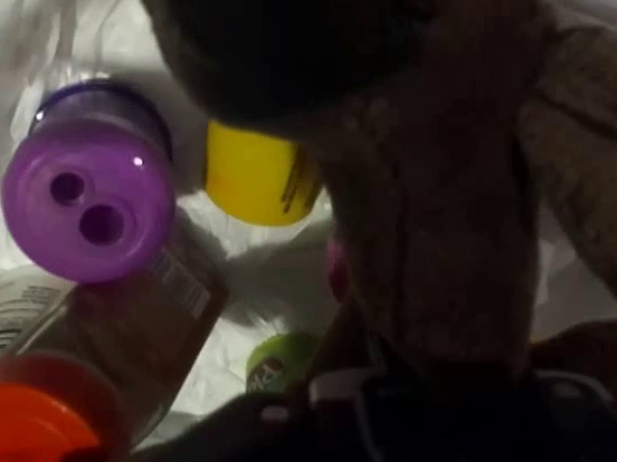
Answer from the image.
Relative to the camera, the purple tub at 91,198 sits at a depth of 8 in.
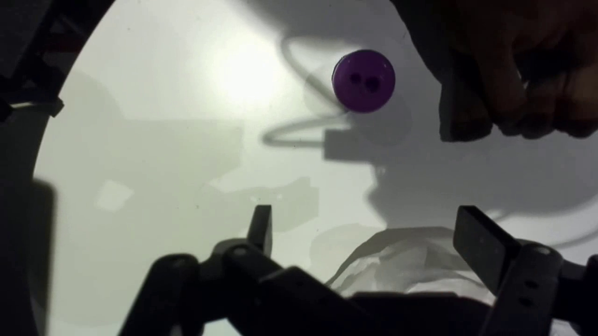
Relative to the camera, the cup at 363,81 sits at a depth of 10 in.
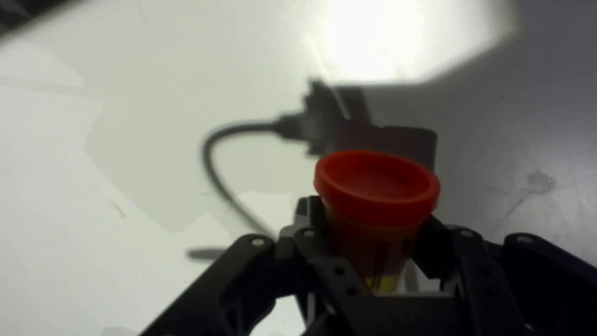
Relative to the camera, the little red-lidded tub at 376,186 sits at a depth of 6 in.
